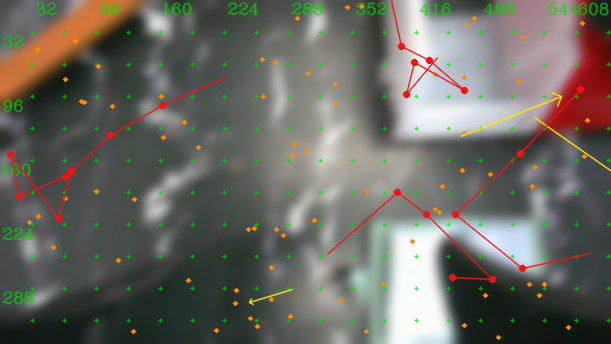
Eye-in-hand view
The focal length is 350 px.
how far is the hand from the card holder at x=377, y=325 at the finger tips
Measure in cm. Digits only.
16.1
